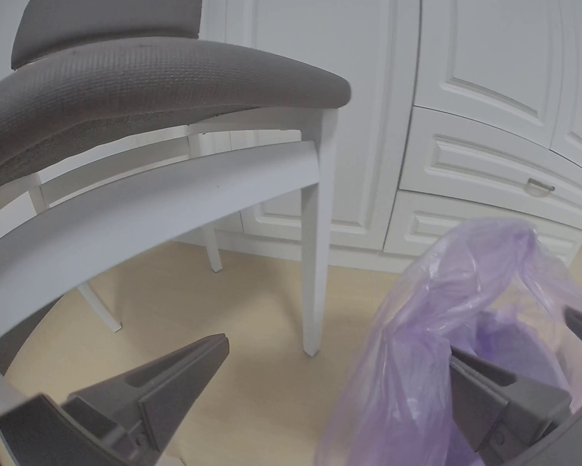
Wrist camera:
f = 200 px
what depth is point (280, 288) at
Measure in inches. Around 21.0 in.
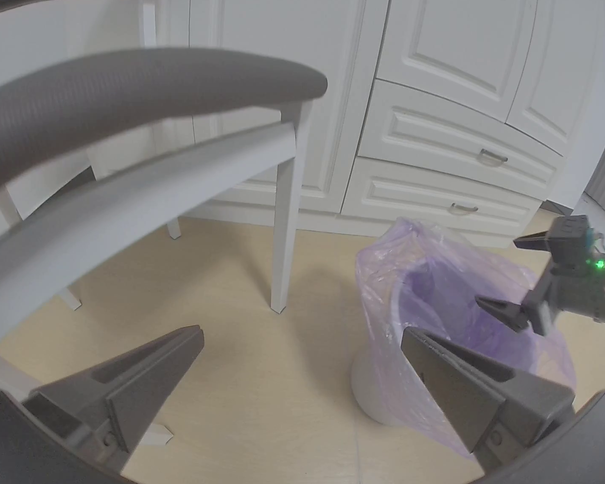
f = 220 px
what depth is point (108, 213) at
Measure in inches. Around 3.4 in.
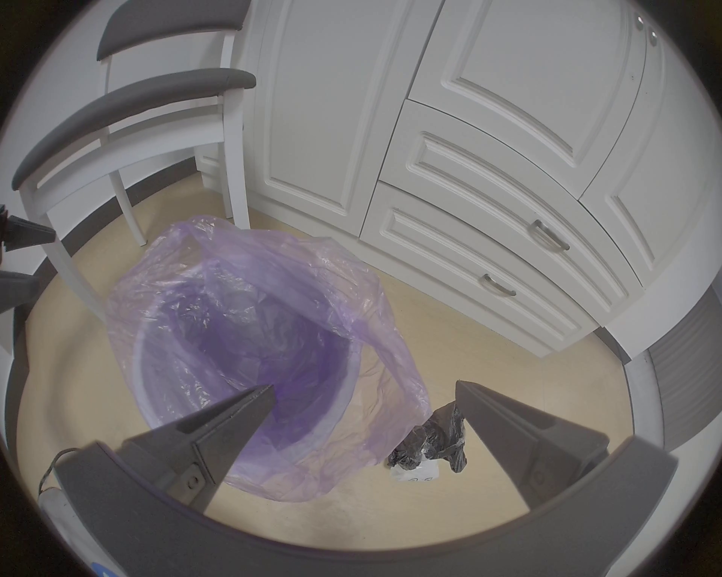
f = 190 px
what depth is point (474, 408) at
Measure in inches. Around 2.8 in.
